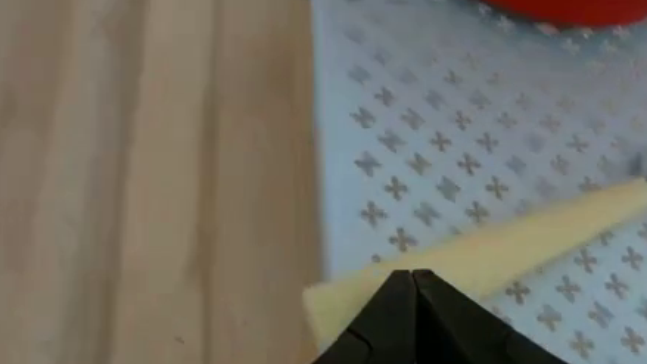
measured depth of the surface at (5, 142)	28 centimeters.
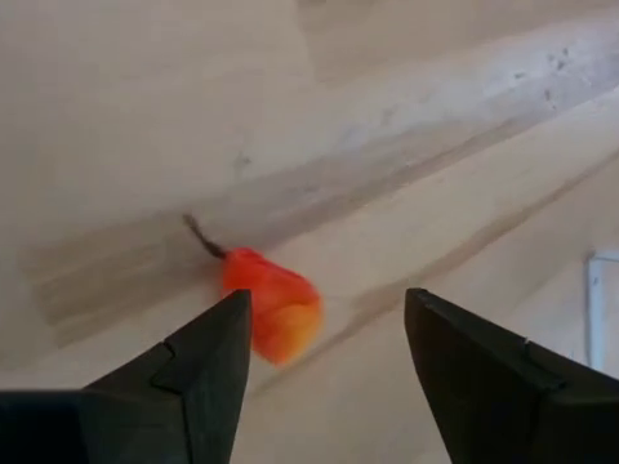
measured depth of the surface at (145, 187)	11 centimeters.
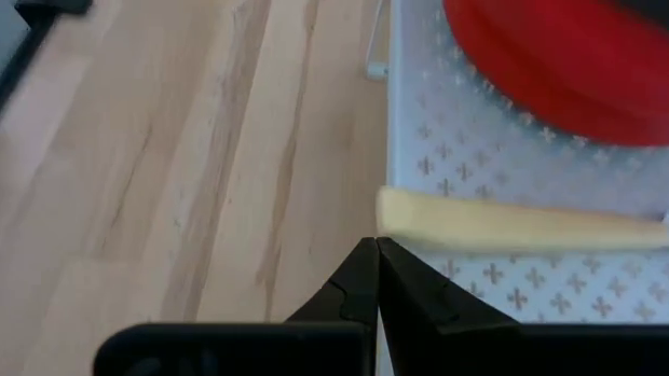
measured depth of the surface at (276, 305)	24 centimeters.
